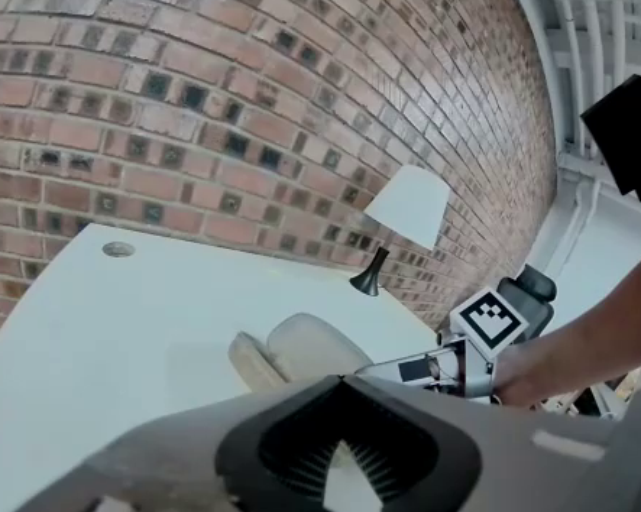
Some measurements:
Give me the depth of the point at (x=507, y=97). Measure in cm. 70.3 cm
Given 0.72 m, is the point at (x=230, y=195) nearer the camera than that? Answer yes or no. Yes
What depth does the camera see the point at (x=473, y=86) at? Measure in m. 0.595 m
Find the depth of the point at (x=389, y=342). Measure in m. 0.425 m
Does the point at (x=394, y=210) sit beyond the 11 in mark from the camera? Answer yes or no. Yes
